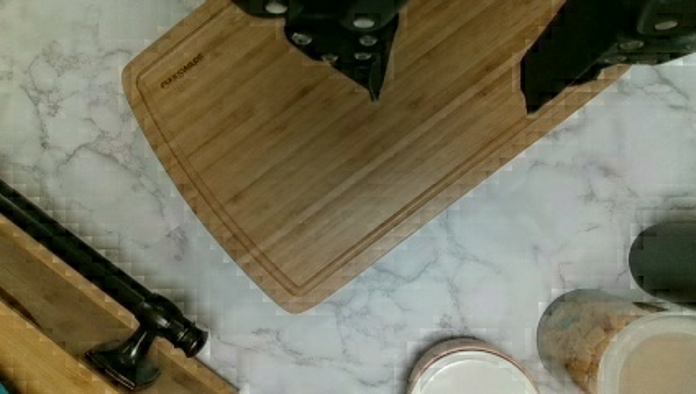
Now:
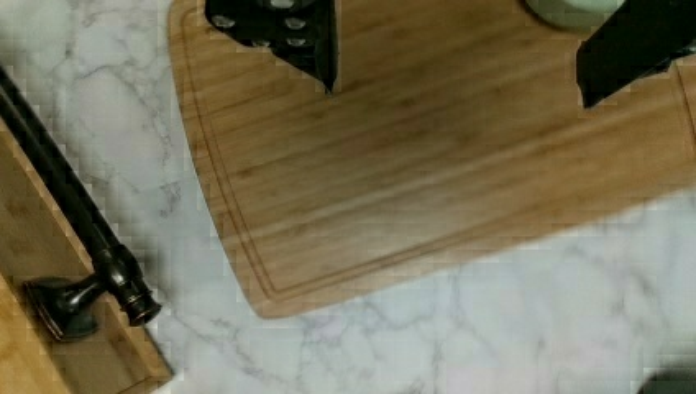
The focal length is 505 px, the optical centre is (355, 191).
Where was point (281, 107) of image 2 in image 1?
[247, 130]
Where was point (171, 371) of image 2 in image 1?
[236, 388]
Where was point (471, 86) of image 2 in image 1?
[403, 55]
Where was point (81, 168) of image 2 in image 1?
[93, 244]
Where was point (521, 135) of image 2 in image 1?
[459, 82]
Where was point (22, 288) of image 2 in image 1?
[86, 357]
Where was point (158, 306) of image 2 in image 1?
[205, 332]
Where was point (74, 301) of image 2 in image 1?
[133, 353]
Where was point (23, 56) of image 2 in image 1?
[6, 161]
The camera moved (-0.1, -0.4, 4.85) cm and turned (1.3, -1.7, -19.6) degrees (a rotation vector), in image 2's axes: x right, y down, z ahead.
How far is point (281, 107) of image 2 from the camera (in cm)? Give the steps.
In image 1: (247, 130)
Lens distortion: small
Corrected for the turn = (247, 130) rotated by (-1.3, 1.7, 19.6) degrees = (287, 112)
Disparity in x = 287 - 281 = 6 px, too small to triangulate
Depth ≈ 43.8 cm
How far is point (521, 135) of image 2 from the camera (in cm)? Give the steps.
In image 1: (459, 82)
Lens distortion: small
Corrected for the turn = (459, 82) rotated by (-1.3, 1.7, 19.6) degrees = (503, 137)
Disparity in x = 503 - 521 = -18 px
Pixels from centre = 503 - 355 = 148 px
Depth = (focal length · move right - pixels from centre · move ahead) / disparity = (505 · (-0.1) - 148 · 4.85) / (-18) = (-50.5 - 717.8) / (-18) = -768.3 / (-18) = 42.7 cm
